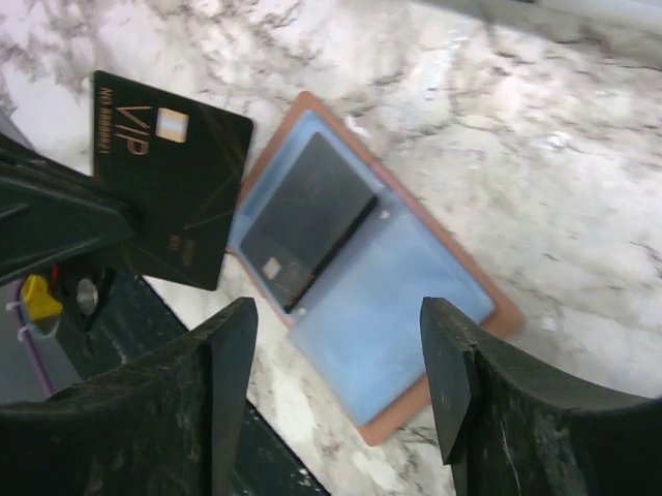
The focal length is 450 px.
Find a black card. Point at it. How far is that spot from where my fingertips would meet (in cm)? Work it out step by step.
Where the fingertips would meet: pixel (339, 306), depth ~ 14.9 cm
Black card: pixel (169, 147), depth ~ 15.8 cm
Forward = object depth - fingertip depth = 15.8 - 14.9 = 0.9 cm
Right of the fingertips ~ -6.1 cm
Down from the fingertips ~ -5.5 cm
Distance = sqrt(forward**2 + right**2 + down**2) = sqrt(0.9**2 + (-6.1)**2 + (-5.5)**2) = 8.3 cm
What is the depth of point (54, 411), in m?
0.052
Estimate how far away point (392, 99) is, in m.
0.215
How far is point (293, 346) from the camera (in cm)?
25.7
